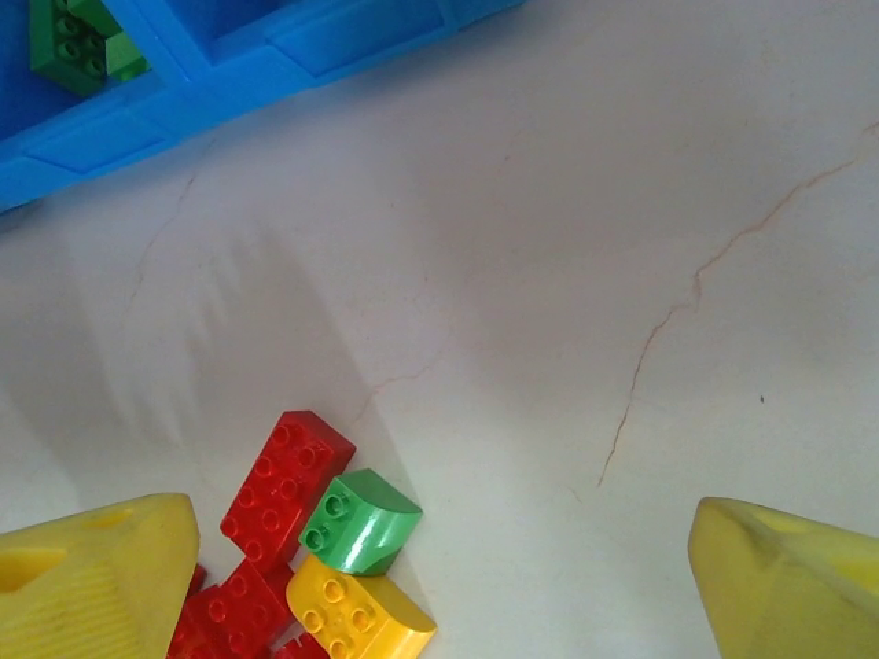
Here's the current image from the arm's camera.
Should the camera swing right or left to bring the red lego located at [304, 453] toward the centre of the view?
left
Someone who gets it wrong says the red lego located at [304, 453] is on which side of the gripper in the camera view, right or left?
right
